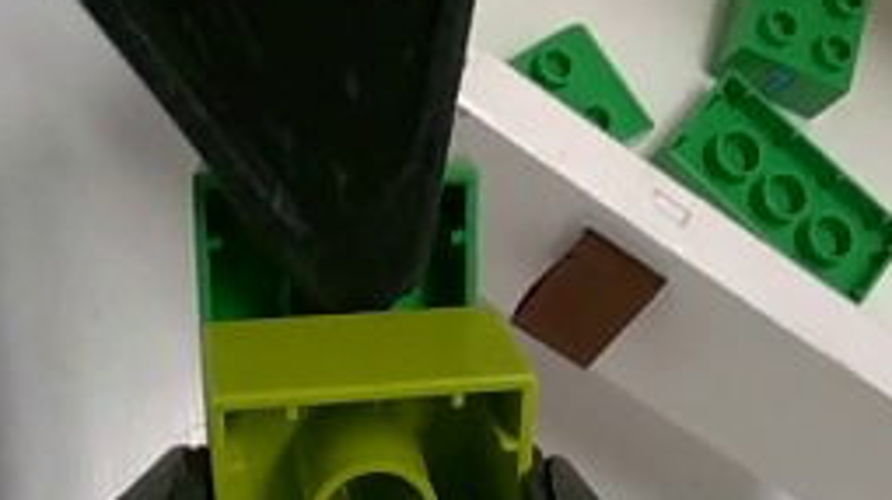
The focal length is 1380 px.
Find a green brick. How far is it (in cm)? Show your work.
Location: (736, 148)
Edge pixels: (693, 117), (889, 256)
Size in pixels = sqrt((889 - 693)^2 + (256 - 117)^2) = 240 px
Physical size ≈ 6.3 cm
Distance = focal length * physical size / size in pixels = 1380 * 6.3 / 240 = 36.2 cm
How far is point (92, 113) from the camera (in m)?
0.402
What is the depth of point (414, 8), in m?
0.132
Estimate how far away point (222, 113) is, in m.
0.133
